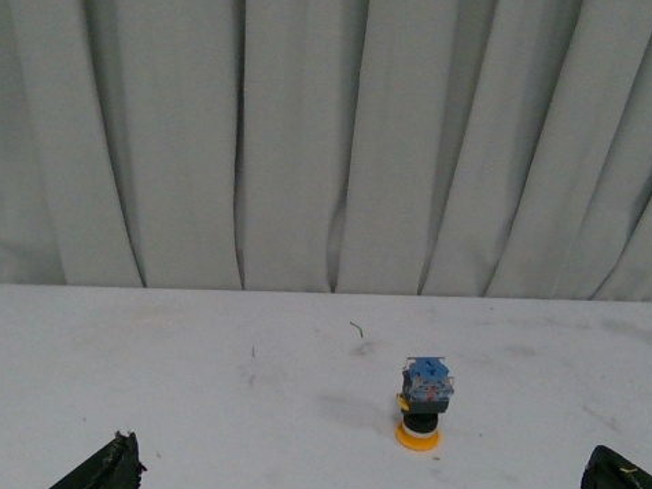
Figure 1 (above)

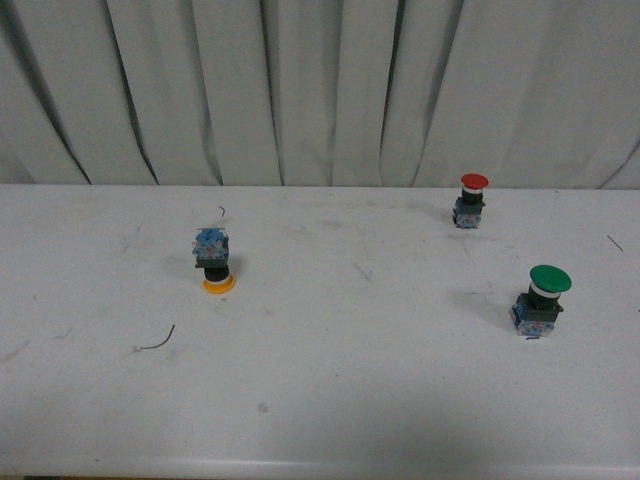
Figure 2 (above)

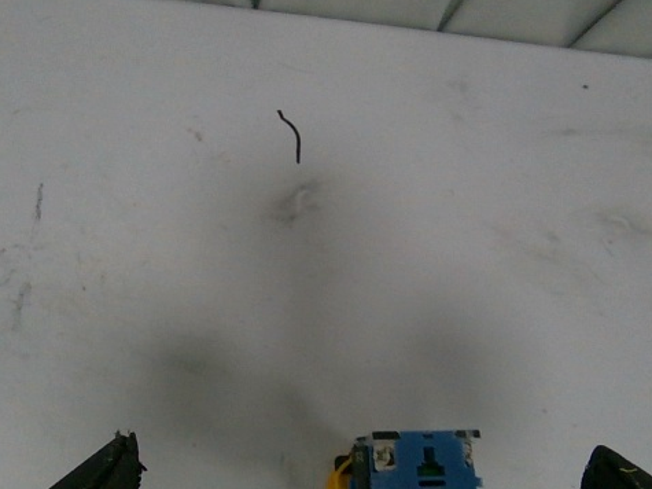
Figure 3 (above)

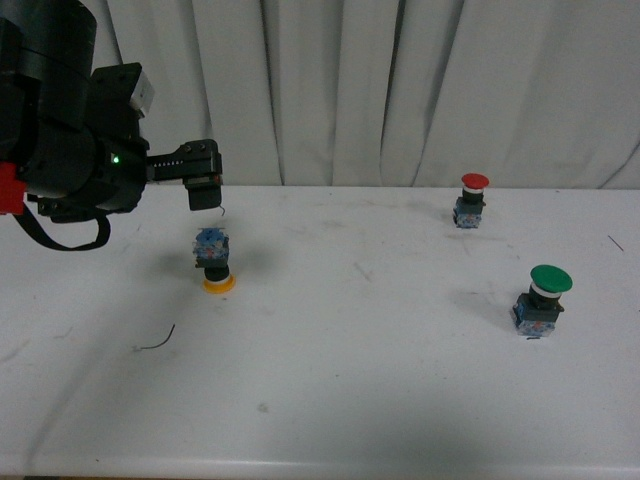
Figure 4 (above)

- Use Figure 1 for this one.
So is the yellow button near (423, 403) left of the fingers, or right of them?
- right
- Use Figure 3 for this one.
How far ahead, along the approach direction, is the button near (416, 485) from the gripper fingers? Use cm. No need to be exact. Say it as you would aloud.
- three centimetres
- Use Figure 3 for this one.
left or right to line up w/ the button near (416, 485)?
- right
